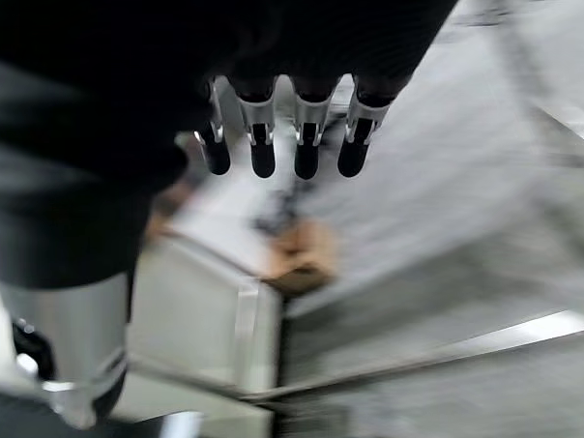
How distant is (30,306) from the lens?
0.06 m

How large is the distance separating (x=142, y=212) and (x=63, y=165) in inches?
0.64

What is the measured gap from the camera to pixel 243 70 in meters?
0.08

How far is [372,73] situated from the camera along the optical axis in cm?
8.2

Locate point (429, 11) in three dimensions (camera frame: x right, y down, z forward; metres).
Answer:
(0.029, -0.044, 0.067)

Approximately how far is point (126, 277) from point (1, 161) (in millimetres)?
31

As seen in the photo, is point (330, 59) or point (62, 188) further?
point (330, 59)

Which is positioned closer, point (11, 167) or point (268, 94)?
point (11, 167)

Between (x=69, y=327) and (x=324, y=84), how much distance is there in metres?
0.10

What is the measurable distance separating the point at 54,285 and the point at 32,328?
0.01m

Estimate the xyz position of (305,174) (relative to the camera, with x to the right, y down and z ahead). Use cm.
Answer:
(0.8, -2.8, 19.1)

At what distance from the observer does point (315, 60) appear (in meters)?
0.07

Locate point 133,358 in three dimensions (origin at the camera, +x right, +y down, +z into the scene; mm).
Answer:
(-413, 364, 775)

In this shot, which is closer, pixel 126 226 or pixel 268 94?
pixel 126 226

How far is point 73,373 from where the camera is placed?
65 mm

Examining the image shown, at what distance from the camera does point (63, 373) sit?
0.211 feet

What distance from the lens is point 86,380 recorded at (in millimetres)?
67

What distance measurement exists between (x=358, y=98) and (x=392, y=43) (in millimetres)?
54

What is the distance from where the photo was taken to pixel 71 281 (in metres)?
0.06

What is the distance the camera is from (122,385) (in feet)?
0.25

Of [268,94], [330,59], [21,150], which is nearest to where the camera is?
[21,150]

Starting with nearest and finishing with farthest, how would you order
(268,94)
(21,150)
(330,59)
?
(21,150) < (330,59) < (268,94)
